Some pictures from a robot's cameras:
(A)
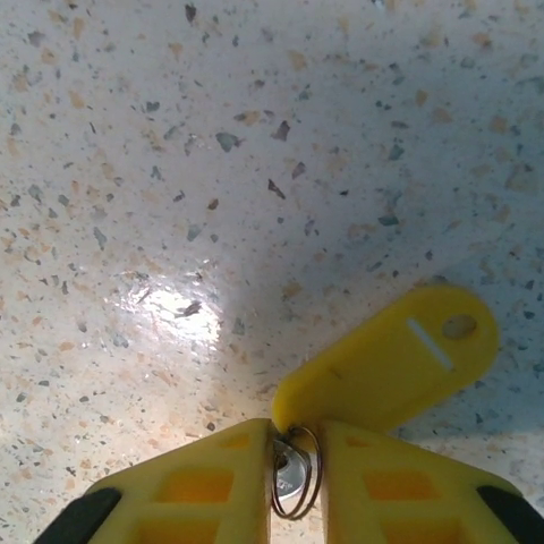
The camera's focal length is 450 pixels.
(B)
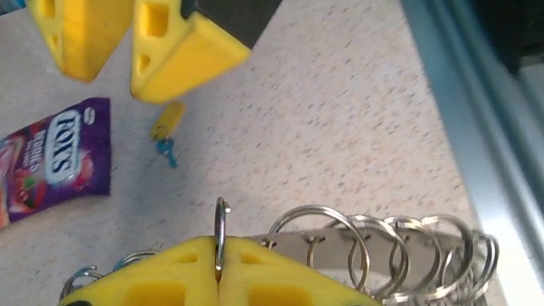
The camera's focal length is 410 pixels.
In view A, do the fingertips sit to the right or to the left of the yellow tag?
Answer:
left
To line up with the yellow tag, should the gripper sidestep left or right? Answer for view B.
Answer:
left
